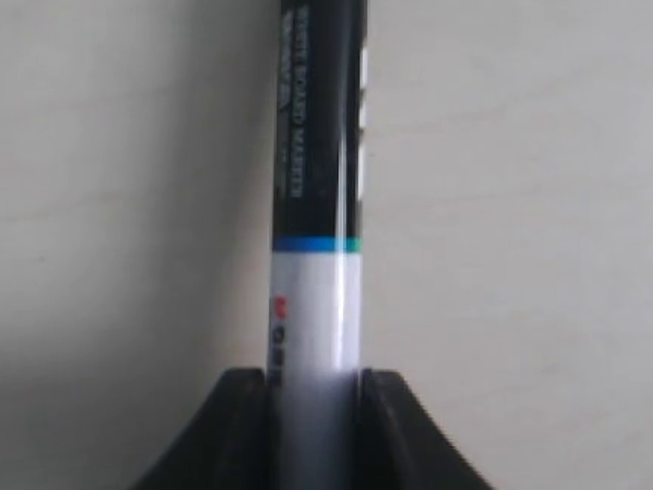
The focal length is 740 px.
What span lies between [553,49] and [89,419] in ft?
0.36

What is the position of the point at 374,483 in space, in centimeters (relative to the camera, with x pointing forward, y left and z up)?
(10.0, -0.6, -3.2)

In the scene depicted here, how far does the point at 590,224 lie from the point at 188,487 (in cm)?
9.6

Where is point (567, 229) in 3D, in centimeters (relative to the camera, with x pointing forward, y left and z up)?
(14.4, -4.6, 0.3)

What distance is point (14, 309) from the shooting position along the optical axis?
131 mm

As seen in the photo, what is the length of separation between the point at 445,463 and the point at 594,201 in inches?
2.96

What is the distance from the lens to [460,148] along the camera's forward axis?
140mm

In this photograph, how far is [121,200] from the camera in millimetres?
132

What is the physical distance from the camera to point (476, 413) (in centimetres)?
14.5

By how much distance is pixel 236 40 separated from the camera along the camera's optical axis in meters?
0.13

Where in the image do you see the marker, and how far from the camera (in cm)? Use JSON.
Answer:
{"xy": [324, 198], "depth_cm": 10.7}

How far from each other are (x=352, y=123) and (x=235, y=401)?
0.142ft

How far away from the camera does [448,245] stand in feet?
0.46

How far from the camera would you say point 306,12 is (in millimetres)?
109

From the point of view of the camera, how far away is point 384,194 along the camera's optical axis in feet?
0.45
